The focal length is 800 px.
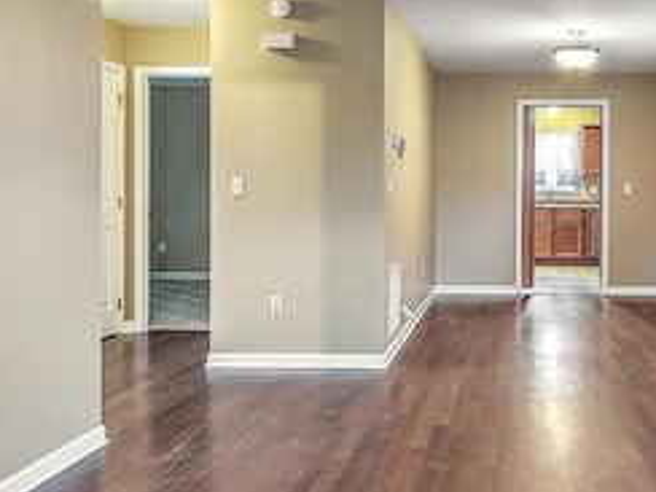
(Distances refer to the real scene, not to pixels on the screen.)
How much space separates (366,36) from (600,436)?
2805mm

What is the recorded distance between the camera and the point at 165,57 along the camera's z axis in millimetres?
6553

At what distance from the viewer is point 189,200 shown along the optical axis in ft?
34.2

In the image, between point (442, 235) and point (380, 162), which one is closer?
point (380, 162)

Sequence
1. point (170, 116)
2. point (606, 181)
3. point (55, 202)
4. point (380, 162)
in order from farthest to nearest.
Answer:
point (170, 116) → point (606, 181) → point (380, 162) → point (55, 202)

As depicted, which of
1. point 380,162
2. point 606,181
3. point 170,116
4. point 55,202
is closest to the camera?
point 55,202

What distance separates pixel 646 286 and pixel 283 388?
197 inches

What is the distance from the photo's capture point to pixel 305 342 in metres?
5.27

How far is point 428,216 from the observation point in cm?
791

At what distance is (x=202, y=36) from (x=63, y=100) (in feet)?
10.7

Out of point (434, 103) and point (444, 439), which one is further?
point (434, 103)

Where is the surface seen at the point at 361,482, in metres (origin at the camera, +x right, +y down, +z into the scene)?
(0.15, 0.90, 3.23)

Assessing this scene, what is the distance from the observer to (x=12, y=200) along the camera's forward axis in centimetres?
320

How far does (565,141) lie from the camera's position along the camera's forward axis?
37.9 ft

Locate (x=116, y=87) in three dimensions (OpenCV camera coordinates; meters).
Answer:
(-1.57, -1.25, 6.53)

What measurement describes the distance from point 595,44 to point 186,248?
586 cm

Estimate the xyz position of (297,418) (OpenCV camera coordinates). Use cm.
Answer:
(-12, 84, 419)

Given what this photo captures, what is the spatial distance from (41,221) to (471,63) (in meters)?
5.37

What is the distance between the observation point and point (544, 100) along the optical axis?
27.1ft

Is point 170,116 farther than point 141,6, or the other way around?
point 170,116

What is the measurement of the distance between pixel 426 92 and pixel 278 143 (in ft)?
8.89

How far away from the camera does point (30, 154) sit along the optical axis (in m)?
3.28

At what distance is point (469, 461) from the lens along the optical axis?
133 inches
